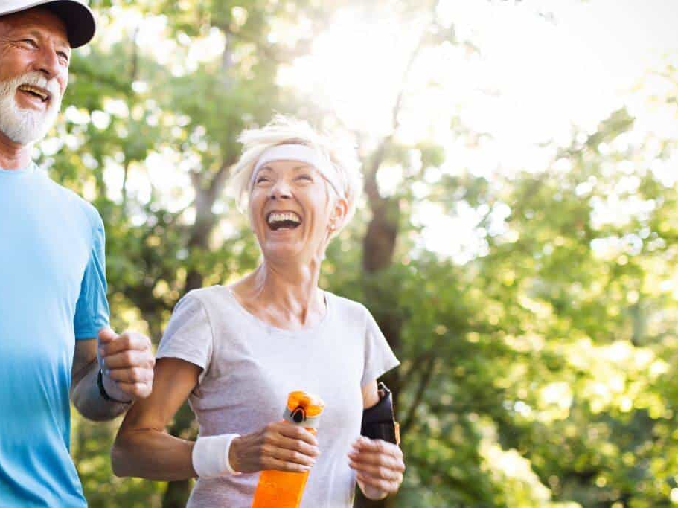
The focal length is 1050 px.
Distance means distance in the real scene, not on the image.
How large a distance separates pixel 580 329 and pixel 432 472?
7.10 ft

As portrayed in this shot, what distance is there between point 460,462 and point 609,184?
3251mm

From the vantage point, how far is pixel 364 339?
2912 millimetres

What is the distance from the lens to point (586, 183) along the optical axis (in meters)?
10.2

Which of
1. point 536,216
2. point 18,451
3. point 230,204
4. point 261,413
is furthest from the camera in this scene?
point 230,204

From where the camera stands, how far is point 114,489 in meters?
13.5

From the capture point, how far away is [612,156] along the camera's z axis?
1013 centimetres

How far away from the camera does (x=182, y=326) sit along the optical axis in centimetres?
255

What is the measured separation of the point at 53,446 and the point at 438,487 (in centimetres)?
945

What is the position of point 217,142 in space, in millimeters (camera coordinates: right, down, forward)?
(-1274, -1173, 10936)

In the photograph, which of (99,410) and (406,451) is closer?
(99,410)

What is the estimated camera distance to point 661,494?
10.6m

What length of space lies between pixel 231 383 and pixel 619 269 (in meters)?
8.66

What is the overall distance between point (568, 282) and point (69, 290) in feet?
29.0

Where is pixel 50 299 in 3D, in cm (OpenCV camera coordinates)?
(-58, 9, 207)

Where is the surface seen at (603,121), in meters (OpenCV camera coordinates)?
(2.44, -1.23, 9.84)

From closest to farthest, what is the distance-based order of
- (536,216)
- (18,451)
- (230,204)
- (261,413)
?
1. (18,451)
2. (261,413)
3. (536,216)
4. (230,204)

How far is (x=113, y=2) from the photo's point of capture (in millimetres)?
8870

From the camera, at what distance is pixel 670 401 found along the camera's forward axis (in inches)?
399

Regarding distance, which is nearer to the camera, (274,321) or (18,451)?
(18,451)

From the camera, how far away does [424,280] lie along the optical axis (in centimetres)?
1031

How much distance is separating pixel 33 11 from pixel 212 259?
29.3 feet

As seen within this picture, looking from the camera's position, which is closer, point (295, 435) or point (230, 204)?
point (295, 435)
